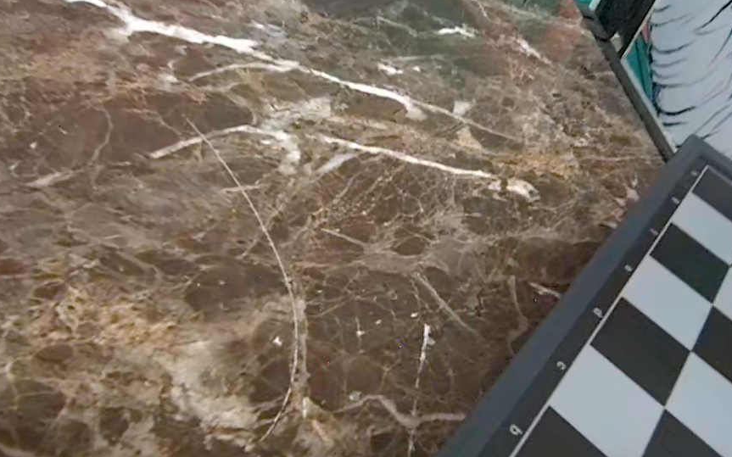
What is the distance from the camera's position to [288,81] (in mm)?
279

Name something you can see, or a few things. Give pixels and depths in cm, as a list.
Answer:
- chessboard (724, 399): 16.4 cm

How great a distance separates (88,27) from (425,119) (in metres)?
0.15

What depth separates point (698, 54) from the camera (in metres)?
0.41

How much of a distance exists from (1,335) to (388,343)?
11.3cm

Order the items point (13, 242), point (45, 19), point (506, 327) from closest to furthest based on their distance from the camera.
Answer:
point (13, 242) < point (506, 327) < point (45, 19)

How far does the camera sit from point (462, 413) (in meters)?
0.19

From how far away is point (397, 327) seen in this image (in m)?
0.20

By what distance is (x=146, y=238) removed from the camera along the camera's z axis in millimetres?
203

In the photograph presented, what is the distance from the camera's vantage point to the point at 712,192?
238 millimetres

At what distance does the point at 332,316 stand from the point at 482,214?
0.09m

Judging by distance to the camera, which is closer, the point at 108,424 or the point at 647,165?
the point at 108,424

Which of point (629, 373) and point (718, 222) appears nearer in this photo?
point (629, 373)

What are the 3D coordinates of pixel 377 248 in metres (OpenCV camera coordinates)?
(0.005, 0.008, 0.224)

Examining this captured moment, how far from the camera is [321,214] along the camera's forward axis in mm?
230

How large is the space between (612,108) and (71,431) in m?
0.32

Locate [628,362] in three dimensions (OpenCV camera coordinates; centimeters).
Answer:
(8.1, 3.9, 16.6)

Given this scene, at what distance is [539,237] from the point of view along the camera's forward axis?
25.1 centimetres
